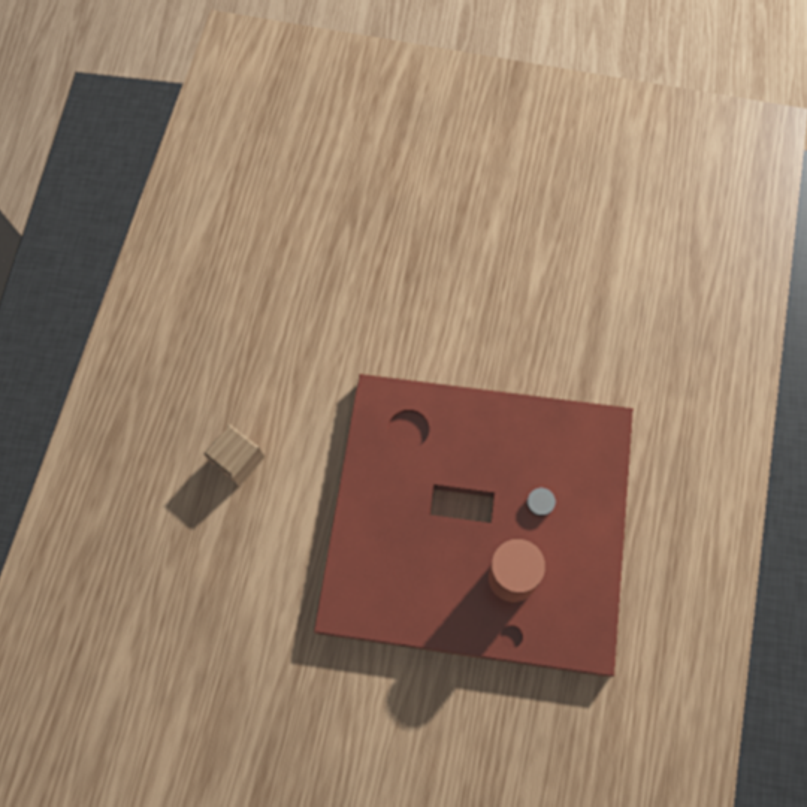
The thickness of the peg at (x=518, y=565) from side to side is 3 centimeters.
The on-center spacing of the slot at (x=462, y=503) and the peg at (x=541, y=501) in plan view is 5 centimeters.
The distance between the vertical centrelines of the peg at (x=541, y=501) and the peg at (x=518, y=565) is 5 centimeters.
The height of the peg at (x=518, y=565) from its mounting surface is 4 centimeters.
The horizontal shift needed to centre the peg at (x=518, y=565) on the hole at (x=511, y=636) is 3 centimeters.
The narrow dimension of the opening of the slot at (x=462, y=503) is 2 centimeters.
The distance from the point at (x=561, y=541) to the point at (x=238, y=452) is 20 centimeters.
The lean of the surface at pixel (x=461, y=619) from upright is 90 deg.
